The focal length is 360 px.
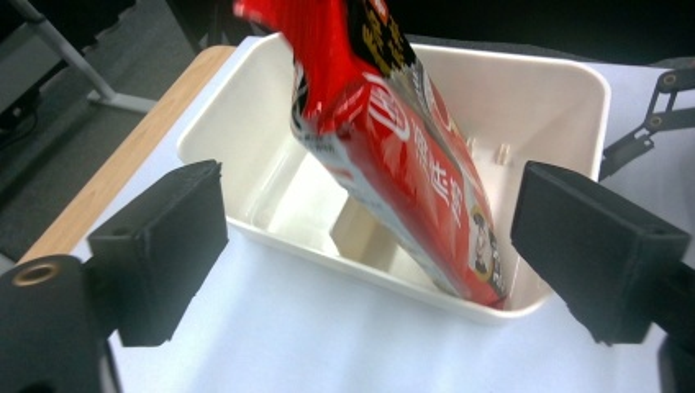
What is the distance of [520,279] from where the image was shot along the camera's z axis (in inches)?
9.16

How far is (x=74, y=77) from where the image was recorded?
5.896ft

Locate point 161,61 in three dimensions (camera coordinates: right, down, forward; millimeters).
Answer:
(-911, -666, 1742)

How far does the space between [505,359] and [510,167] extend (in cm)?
13.9

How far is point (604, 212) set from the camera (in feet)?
0.238

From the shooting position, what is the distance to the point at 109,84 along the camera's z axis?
1.699 meters

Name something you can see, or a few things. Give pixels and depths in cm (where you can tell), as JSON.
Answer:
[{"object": "pouch", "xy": [394, 154]}, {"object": "bin", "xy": [523, 74], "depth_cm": 22.1}]

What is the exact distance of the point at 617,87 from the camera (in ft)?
1.012

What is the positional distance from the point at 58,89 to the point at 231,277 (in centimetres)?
209.3

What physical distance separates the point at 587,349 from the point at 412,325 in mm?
105

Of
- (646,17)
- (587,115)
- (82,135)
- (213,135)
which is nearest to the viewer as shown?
(587,115)

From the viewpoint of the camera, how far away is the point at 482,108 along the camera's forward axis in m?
0.257

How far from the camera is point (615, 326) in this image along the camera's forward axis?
0.072 meters

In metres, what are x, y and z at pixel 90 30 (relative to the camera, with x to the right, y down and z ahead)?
(-1.379, -0.897, 1.903)

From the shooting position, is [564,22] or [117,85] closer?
[564,22]

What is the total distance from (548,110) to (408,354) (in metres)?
0.183

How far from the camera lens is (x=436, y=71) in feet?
0.796

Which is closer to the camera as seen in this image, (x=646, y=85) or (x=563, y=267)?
(x=563, y=267)
